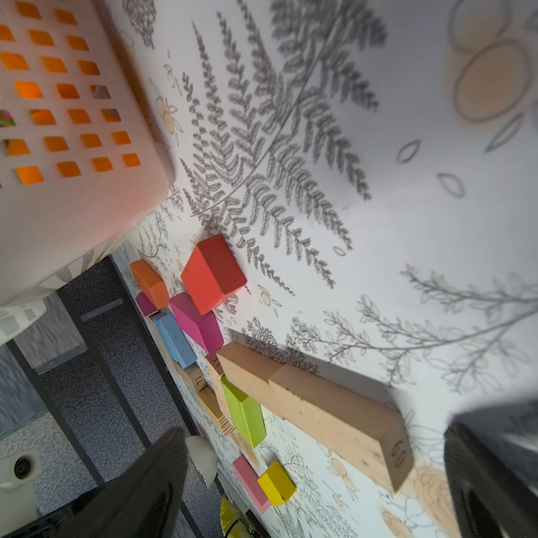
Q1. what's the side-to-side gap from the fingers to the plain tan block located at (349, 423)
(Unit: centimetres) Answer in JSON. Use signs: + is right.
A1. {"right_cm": 1.3}

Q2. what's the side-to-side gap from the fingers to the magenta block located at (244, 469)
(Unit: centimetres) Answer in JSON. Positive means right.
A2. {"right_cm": -8.8}

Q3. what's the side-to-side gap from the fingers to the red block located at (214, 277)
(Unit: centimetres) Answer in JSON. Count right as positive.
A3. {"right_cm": -5.3}

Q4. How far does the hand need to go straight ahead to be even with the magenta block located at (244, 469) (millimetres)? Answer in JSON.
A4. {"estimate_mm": 170}

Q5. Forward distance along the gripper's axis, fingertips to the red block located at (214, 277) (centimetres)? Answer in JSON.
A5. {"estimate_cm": 7.7}

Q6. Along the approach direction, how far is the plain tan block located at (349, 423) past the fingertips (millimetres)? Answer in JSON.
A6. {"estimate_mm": 17}

